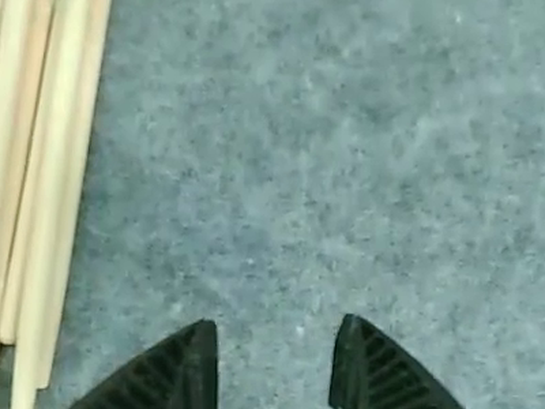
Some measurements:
The range from the camera to the point at x=241, y=11 is 15.5cm.
From the point at x=259, y=63 to the point at x=378, y=123 it is 3.3cm.
The camera sees the point at x=11, y=38 at a depth of 14.9cm.
From where the picture was taken, the point at x=259, y=63 is about 15.5cm away.
The distance from the camera to the point at x=75, y=27 comes out to 15.0cm.
